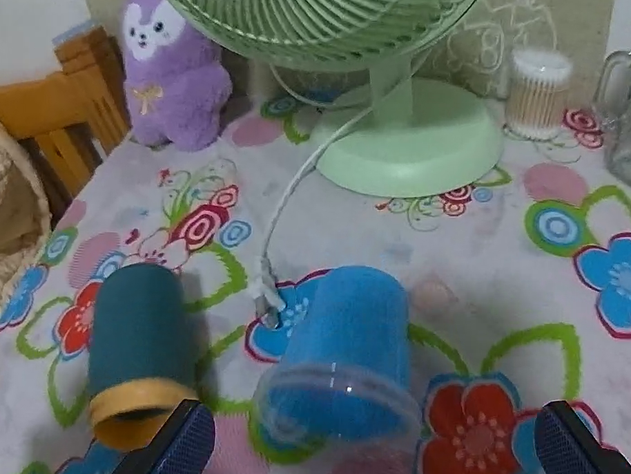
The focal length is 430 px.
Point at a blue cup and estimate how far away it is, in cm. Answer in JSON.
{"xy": [340, 375], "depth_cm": 16.5}
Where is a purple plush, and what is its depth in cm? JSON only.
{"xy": [175, 85], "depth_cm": 34.8}
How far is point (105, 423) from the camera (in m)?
0.196
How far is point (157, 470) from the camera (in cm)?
8.0
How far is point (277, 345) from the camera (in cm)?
25.6
